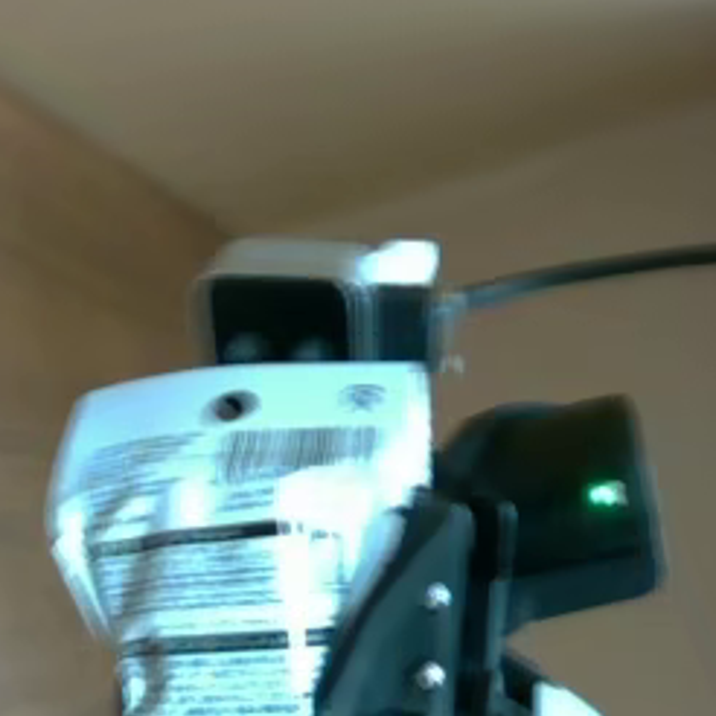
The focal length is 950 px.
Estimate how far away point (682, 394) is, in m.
0.881
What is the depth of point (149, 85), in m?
0.654
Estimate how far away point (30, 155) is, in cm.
61.3
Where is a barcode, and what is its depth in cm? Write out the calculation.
Position in the image: (266, 452)
Opposite edges: (218, 458), (372, 448)
Size in pixels = sqrt((372 - 218)**2 + (458 - 448)**2) = 154 px
True size ~ 3.1 cm
Depth = focal length * true size / size in pixels = 950 * 3.1 / 154 = 19.1 cm
